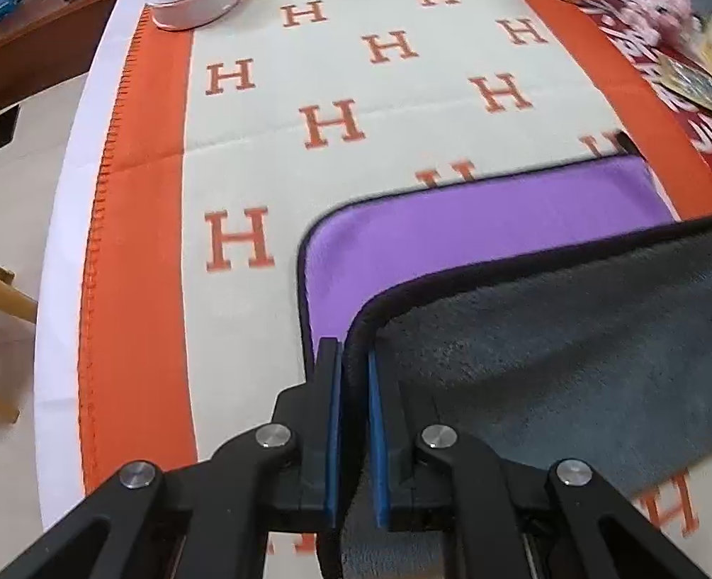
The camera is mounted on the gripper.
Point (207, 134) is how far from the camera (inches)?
12.4 in

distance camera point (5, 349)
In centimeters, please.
99.6 cm

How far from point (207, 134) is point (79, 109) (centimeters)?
16.7 cm

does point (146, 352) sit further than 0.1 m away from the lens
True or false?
true

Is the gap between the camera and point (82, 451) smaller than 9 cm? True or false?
false

